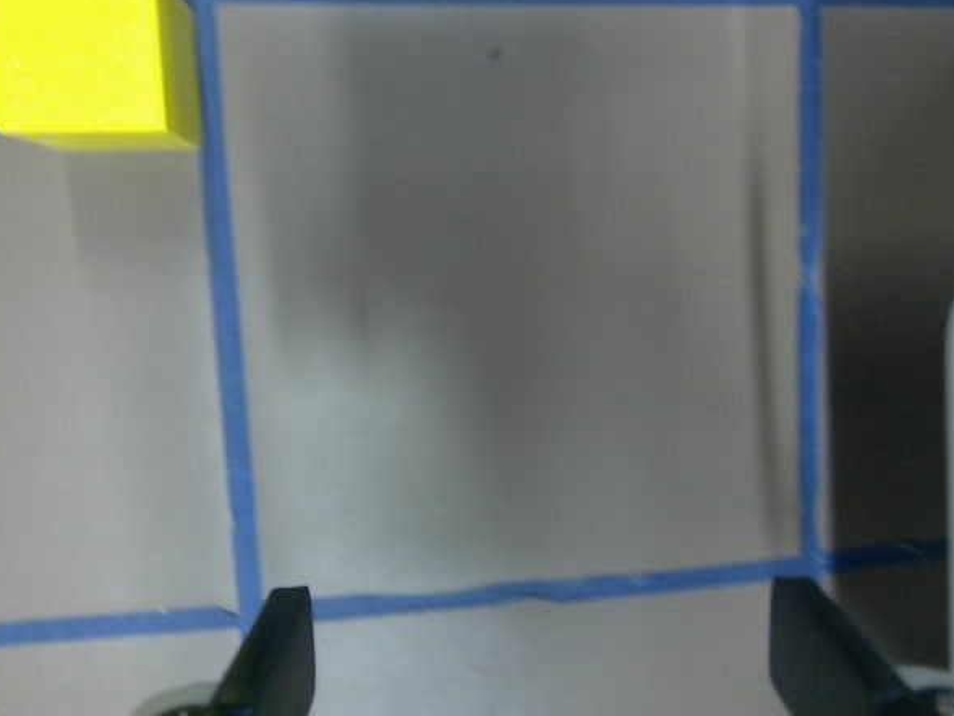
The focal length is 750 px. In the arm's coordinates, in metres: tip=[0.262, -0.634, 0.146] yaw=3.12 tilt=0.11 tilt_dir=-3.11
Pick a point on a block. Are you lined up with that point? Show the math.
Block: pixel (89, 44)
Where the gripper would land: (469, 436)
Offset right in the image ≈ -0.120 m
Offset up in the image ≈ 0.139 m
Image right, in the arm's axes = (cos(yaw), sin(yaw)) = (cos(3.12), sin(3.12)) = (-1.000, 0.022)
Image up, in the arm's axes = (-sin(yaw), cos(yaw)) = (-0.022, -1.000)
Move = offset right × image right + offset up × image up = -0.120 × (-1.000, 0.022) + 0.139 × (-0.022, -1.000) = (0.117, -0.142) m
New position = tip + move = (0.262, -0.634) + (0.117, -0.142) = (0.379, -0.776) m
Distance to move = √(0.117² + (-0.142)²) = 0.184 m
Lined up (within 0.02 m)? 0.184 ≥ 0.02, so no
